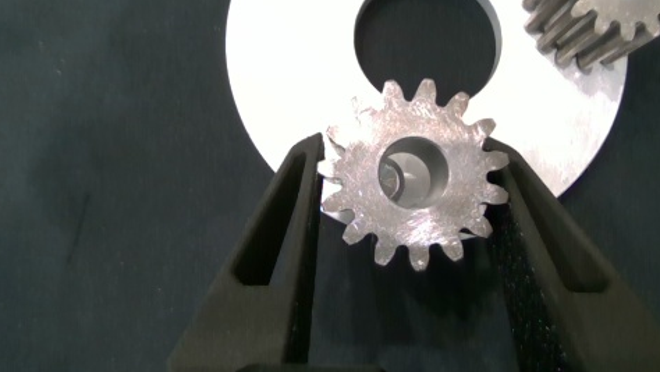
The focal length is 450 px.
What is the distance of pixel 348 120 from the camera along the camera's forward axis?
0.098 meters

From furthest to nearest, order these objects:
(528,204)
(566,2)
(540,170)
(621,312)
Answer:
(540,170)
(566,2)
(528,204)
(621,312)

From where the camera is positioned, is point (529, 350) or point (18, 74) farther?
point (18, 74)

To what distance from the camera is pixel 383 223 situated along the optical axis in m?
0.097

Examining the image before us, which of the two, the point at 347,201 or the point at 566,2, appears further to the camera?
the point at 566,2

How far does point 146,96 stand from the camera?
0.530ft

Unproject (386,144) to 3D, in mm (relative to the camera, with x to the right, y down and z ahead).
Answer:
(12, -9, 98)

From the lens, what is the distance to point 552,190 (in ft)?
0.474

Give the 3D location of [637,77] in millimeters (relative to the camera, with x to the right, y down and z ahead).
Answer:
(110, -39, 152)

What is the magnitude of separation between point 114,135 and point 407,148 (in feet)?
0.355

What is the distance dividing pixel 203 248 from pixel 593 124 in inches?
5.43

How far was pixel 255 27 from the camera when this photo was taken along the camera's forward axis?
154mm

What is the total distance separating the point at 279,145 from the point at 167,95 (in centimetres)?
4.5

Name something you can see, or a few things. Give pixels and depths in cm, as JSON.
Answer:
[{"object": "planetary gear", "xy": [376, 216], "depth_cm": 9.7}, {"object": "white carrier disc", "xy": [280, 42], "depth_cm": 15.3}]

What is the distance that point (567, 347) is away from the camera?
0.222 feet

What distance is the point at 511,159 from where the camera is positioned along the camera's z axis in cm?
10.6

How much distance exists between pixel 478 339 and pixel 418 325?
21 mm

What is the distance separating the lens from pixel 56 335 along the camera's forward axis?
6.26 inches
